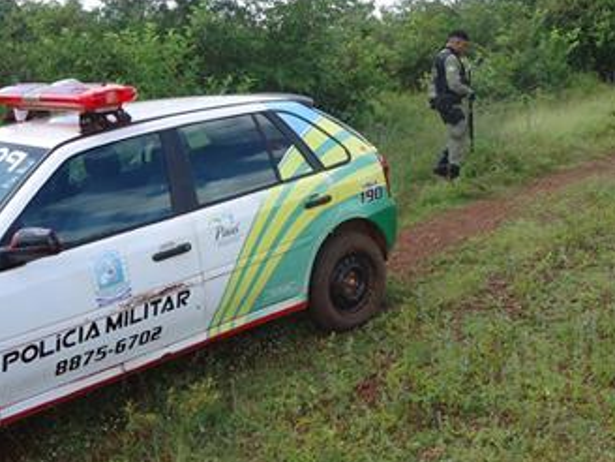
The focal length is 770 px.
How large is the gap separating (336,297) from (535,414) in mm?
1674

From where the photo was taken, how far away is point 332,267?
514 cm

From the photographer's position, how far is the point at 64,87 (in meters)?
4.55

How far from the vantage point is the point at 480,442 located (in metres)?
3.89

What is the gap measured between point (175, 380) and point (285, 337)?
0.84 meters

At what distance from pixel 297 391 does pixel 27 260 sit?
5.48 feet

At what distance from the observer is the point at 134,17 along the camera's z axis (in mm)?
12584

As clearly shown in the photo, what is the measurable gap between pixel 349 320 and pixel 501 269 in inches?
61.9

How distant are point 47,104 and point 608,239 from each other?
4.66m

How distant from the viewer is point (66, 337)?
13.1ft

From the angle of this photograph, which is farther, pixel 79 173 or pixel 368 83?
pixel 368 83

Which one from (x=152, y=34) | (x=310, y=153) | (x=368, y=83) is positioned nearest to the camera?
(x=310, y=153)

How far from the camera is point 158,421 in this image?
14.2ft

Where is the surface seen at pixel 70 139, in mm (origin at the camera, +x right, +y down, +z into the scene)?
(-1253, -488, 4210)

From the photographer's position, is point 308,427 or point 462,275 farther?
point 462,275

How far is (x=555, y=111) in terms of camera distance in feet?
42.0

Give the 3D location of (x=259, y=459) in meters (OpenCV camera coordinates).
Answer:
(-0.23, 1.15, 4.01)

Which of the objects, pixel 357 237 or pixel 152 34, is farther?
pixel 152 34

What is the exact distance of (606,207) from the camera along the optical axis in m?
7.38

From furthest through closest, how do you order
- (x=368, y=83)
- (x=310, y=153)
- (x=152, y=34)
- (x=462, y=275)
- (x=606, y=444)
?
(x=368, y=83) > (x=152, y=34) > (x=462, y=275) > (x=310, y=153) > (x=606, y=444)

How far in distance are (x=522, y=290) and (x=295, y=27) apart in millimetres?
7084

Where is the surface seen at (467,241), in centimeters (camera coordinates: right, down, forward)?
(149, 10, 708)

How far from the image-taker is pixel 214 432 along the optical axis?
4.28 metres
